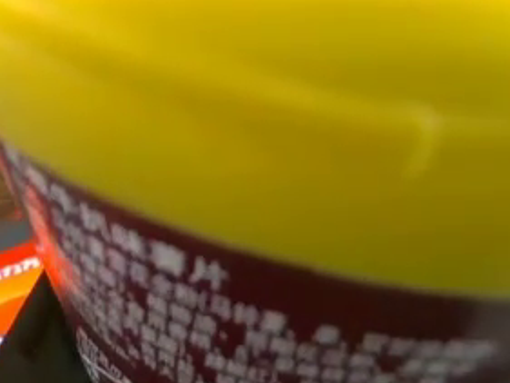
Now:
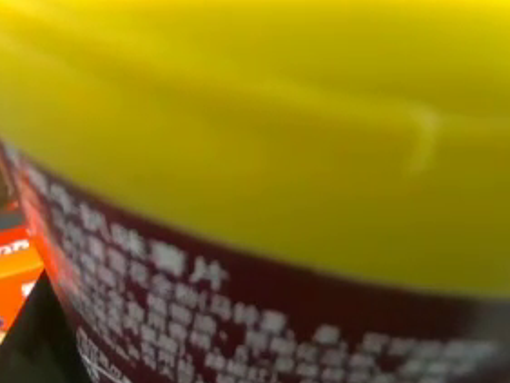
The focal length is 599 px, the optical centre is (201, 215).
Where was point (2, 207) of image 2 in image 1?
[8, 215]
